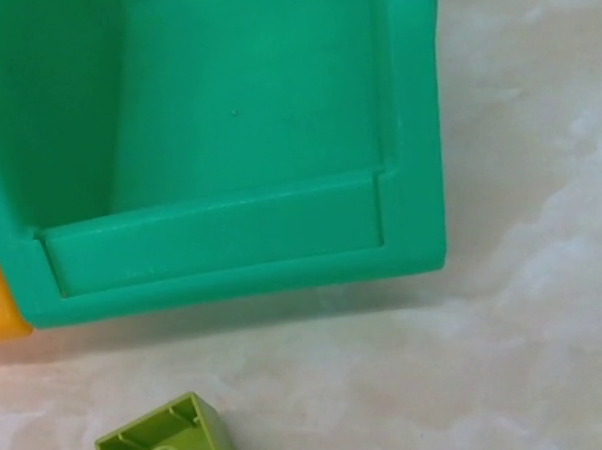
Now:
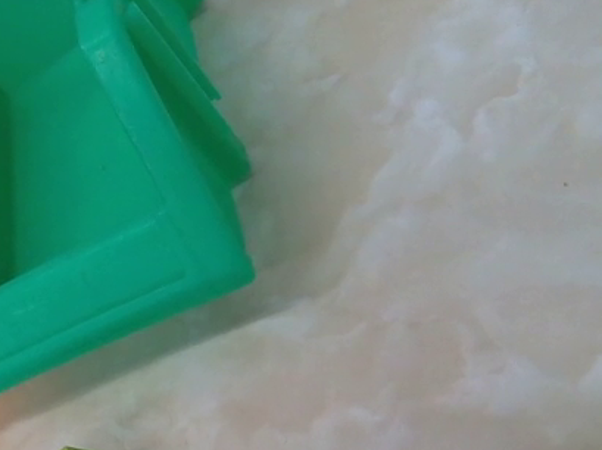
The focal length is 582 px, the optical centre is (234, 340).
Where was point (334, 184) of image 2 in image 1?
[503, 195]
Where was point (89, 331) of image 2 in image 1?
[248, 277]
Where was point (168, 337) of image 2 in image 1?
[294, 303]
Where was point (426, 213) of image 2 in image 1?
[600, 247]
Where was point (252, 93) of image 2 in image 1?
hidden
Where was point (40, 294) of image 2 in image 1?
[209, 225]
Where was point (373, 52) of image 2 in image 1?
[559, 77]
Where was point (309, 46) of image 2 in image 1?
[489, 53]
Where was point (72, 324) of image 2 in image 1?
[233, 265]
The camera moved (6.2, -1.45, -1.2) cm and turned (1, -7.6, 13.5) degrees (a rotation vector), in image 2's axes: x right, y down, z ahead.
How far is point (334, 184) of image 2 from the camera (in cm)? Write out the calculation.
Match in image 1: (503, 195)
Lens distortion: small
Without the rotation = (503, 195) rotated by (-1, 7.6, -13.5) degrees = (557, 124)
Disparity in x = 557 - 334 = 223 px
Pixels from centre = 557 - 234 = 323 px
Depth = (focal length * move right - pixels from centre * move ahead) / disparity = (582 * 6.2 - 323 * (-1.2)) / 223 = (3608.4 - (-387.6)) / 223 = 3996 / 223 = 17.9 cm
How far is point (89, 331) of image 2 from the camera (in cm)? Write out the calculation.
Match in image 1: (248, 277)
Lens distortion: small
Without the rotation = (248, 277) rotated by (-1, 7.6, -13.5) degrees = (311, 276)
Disparity in x = 311 - 89 = 222 px
Pixels from centre = 311 - 234 = 77 px
Depth = (focal length * move right - pixels from centre * move ahead) / disparity = (582 * 6.2 - 77 * (-1.2)) / 222 = (3608.4 - (-92.4)) / 222 = 3700.8 / 222 = 16.7 cm
